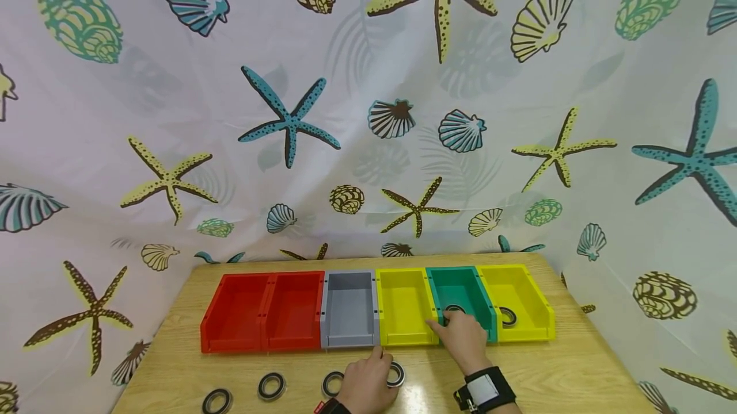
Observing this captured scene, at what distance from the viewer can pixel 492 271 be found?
2.328 feet

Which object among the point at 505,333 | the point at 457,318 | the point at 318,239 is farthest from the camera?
the point at 318,239

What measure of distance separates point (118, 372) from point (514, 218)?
0.950 m

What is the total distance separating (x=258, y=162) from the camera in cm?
61.1

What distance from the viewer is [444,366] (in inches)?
22.93

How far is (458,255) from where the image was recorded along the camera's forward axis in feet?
2.738

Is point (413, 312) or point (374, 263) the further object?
point (374, 263)

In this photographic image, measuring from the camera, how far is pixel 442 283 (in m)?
0.699

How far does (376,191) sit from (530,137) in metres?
0.343

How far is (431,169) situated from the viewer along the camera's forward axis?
629 millimetres

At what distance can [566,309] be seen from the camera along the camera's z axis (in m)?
0.697

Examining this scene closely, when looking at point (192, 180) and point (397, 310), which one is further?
point (397, 310)

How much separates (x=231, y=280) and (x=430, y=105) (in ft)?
1.982

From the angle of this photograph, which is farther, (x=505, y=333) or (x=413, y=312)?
(x=413, y=312)

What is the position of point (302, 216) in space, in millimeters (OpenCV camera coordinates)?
(-159, 26, 715)

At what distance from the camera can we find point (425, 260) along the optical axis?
83.1cm

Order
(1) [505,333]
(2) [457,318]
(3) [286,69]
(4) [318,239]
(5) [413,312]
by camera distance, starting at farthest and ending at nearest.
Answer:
(4) [318,239], (5) [413,312], (1) [505,333], (2) [457,318], (3) [286,69]

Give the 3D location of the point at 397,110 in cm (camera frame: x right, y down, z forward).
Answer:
(5.6, -19.3, 52.3)

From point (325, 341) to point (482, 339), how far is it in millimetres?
309

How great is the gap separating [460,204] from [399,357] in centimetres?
40.2

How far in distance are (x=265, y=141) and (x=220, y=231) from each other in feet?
1.026

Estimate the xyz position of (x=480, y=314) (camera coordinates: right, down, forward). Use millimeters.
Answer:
(268, 283, 681)

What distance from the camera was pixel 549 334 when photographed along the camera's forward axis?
604 mm
